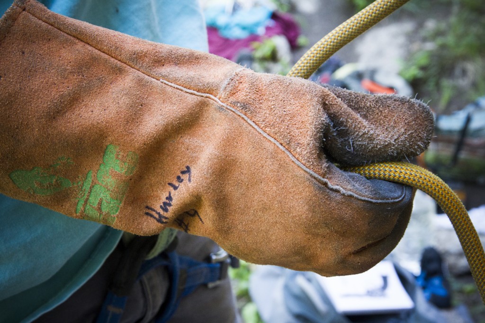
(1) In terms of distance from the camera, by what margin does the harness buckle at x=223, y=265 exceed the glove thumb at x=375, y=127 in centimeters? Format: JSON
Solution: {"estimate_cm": 19.3}
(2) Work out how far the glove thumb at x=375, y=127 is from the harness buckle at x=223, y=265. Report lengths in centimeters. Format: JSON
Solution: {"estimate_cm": 27.2}
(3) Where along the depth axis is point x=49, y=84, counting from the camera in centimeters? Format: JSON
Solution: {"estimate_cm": 37.0}
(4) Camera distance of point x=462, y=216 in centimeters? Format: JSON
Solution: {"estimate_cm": 42.3}
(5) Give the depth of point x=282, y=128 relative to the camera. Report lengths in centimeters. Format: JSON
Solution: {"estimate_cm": 37.6}
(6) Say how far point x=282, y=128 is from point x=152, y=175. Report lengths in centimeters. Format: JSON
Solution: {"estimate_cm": 10.6}
